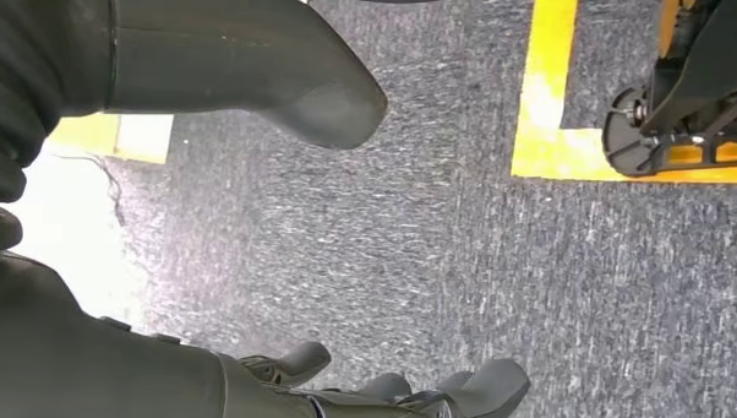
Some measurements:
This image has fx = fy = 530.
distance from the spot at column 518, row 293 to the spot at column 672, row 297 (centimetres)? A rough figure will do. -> 15 centimeters
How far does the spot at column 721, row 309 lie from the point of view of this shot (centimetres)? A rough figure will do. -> 40 centimeters
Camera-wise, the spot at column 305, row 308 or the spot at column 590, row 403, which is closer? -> the spot at column 590, row 403
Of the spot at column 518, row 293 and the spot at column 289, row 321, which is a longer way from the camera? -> the spot at column 289, row 321
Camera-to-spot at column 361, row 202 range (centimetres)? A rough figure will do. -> 74 centimeters
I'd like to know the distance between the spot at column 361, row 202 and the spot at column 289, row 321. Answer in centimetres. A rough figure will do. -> 23 centimeters
